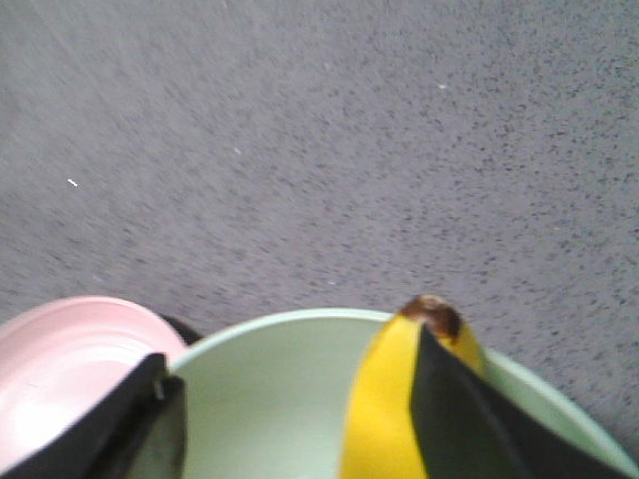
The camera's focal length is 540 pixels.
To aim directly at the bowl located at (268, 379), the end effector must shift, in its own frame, down.
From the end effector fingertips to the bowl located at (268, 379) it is 11 centimeters.
